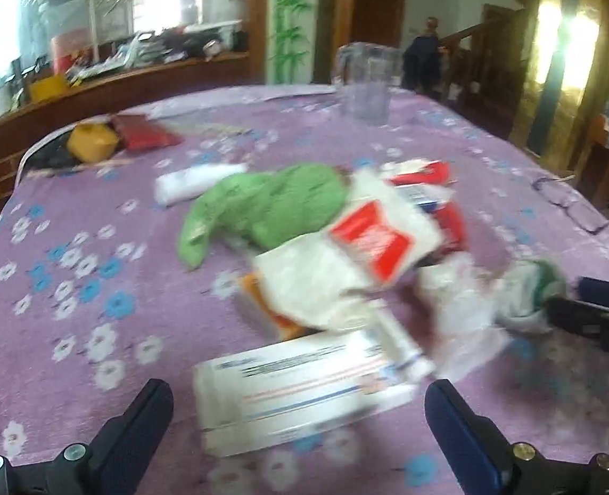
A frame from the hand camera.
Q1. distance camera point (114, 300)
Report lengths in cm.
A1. ~20.8 centimeters

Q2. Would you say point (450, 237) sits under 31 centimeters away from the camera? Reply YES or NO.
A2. YES

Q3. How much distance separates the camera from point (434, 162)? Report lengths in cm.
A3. ~29.4 centimeters

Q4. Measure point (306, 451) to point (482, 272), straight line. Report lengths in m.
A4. ~0.209 meters

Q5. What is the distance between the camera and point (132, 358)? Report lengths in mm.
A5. ~173 millimeters

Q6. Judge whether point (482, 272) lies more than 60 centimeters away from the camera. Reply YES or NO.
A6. NO

